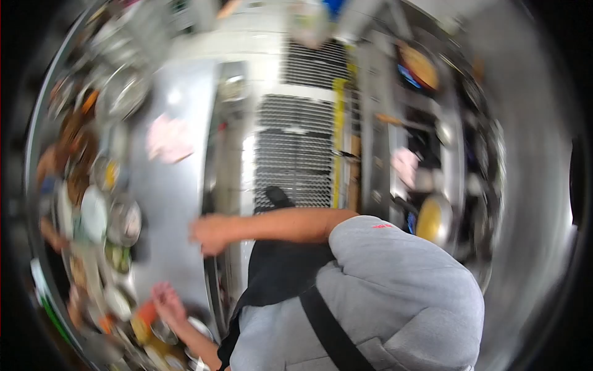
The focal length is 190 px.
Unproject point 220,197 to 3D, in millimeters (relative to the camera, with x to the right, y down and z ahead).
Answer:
(-426, 94, 1016)

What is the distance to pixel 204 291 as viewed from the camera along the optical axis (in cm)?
53.2

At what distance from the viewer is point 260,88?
4.347ft

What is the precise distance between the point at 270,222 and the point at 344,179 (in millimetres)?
1070

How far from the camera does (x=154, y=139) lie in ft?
1.563

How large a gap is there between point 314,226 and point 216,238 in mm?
221

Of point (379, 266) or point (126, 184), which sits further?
point (126, 184)

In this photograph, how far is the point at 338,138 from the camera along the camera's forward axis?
4.539 ft

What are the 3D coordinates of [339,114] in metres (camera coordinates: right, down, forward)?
(0.343, -0.520, 1.386)

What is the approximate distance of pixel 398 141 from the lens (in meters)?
0.696

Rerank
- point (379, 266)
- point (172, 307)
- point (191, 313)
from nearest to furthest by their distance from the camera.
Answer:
point (379, 266)
point (172, 307)
point (191, 313)

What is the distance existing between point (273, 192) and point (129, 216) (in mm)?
1006

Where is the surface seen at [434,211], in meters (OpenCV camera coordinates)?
(0.608, 0.133, 0.660)

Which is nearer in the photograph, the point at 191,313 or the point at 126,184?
the point at 126,184

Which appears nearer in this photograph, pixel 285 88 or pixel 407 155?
pixel 407 155

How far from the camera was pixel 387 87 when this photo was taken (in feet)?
2.388

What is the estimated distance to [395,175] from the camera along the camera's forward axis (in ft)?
2.263

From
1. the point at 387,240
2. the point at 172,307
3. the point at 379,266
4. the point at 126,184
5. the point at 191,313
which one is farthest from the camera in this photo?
the point at 191,313

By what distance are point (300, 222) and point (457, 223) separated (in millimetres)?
856

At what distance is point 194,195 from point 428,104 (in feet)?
3.689

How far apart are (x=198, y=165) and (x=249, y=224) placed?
0.899 feet

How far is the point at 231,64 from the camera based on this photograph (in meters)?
0.769

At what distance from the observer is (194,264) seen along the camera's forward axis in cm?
53.0
